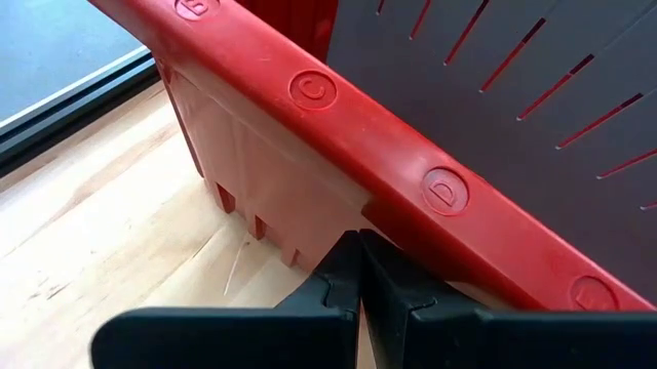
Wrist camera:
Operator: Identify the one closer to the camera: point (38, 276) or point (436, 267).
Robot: Point (436, 267).
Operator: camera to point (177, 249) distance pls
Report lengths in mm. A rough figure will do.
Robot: Around 238 millimetres.
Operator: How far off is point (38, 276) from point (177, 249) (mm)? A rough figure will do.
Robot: Around 84 millimetres.
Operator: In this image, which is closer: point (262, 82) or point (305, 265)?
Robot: Point (262, 82).
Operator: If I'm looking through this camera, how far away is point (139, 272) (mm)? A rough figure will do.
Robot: Around 227 millimetres.
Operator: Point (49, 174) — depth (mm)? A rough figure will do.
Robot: Around 245 millimetres.
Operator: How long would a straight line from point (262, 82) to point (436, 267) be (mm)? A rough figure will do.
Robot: Around 62 millimetres.
